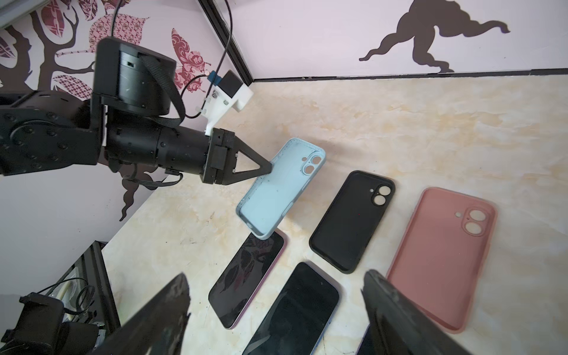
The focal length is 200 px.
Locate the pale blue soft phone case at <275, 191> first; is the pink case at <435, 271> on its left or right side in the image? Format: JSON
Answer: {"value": "right"}
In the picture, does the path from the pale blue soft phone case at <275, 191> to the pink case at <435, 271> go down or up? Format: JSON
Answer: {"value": "down"}
